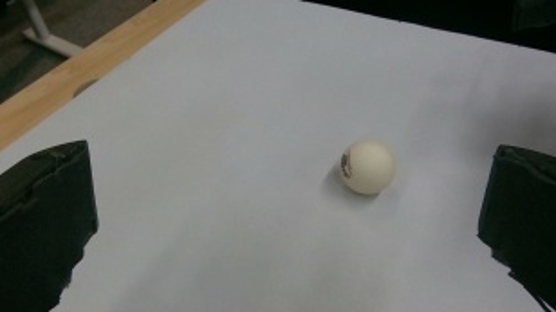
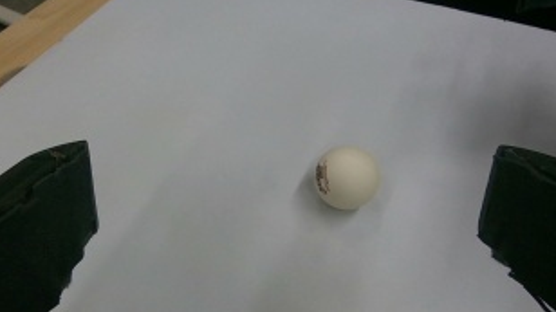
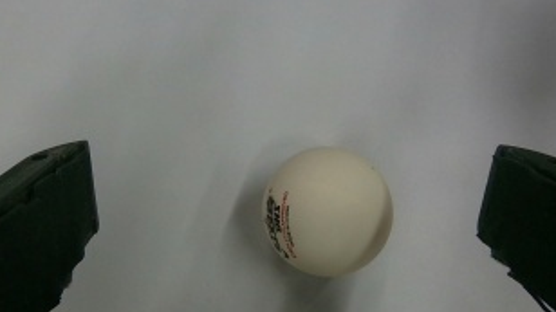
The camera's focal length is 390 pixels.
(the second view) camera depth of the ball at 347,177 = 230mm
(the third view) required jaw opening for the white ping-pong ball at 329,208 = 37mm
